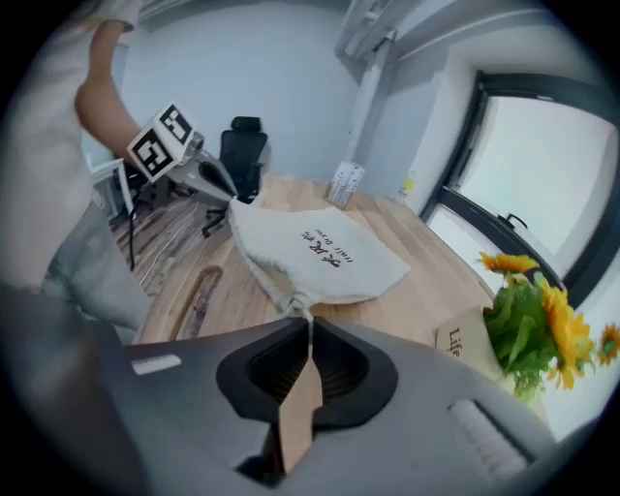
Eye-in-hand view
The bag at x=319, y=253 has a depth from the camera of 9.8 in.
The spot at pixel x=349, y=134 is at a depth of 45.1 in.
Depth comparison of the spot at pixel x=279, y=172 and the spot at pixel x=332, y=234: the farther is the spot at pixel x=279, y=172.
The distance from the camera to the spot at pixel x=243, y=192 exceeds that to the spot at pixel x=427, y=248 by 32.9 in.
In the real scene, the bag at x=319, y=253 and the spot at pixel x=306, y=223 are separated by 3.8 in, point to point.
